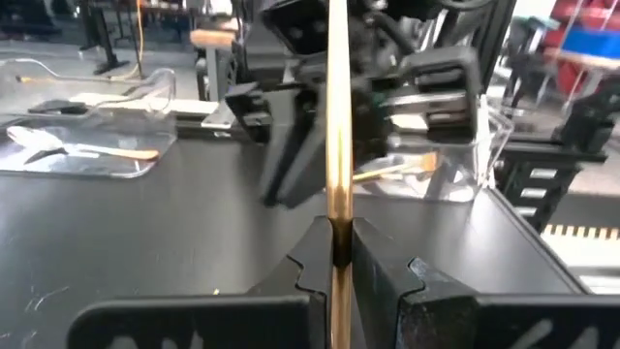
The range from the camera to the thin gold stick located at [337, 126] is 11 centimeters.
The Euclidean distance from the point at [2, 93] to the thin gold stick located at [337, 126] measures 56 centimeters.
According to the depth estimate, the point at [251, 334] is 4 centimeters from the camera.
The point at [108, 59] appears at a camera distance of 380 centimeters.
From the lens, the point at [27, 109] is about 48 centimeters away.
